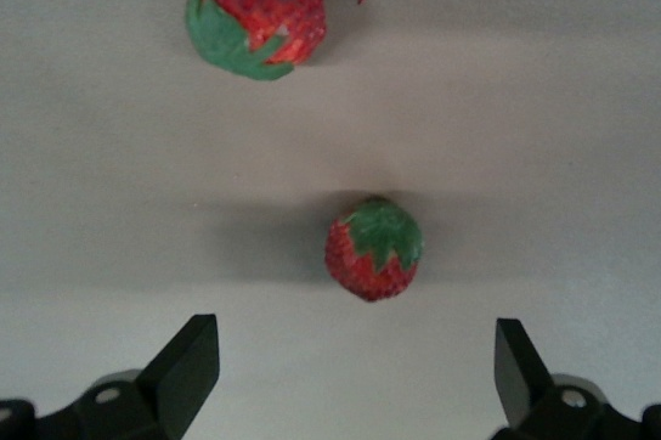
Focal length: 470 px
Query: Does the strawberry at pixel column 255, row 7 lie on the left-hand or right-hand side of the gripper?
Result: left
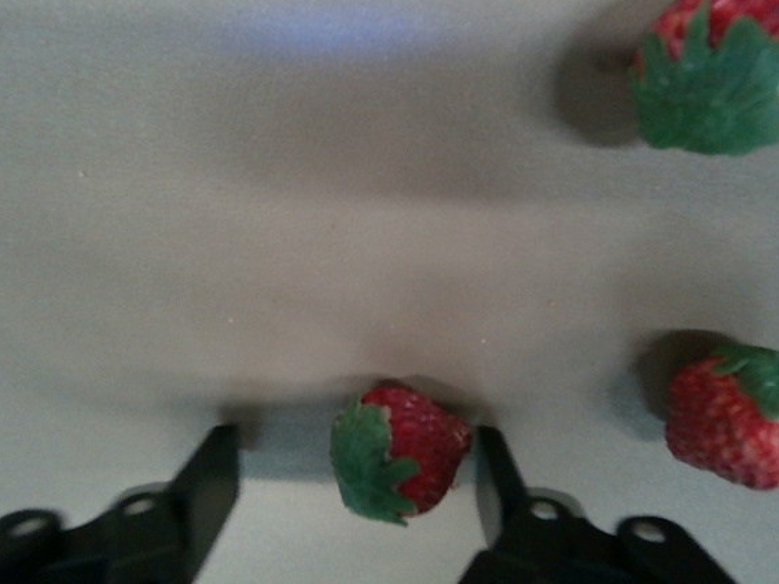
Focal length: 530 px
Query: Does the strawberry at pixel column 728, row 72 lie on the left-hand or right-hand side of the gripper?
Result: right
